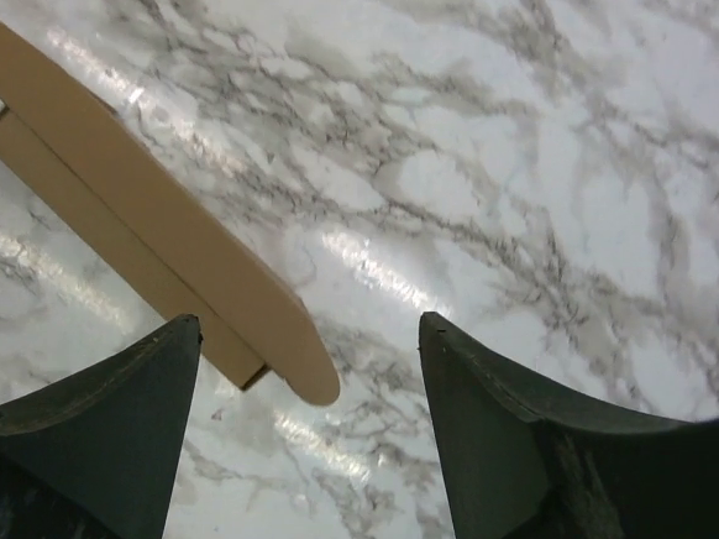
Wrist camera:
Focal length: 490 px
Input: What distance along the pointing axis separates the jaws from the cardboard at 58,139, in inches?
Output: 4.3 inches
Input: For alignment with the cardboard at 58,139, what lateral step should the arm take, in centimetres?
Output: left 11.9 centimetres
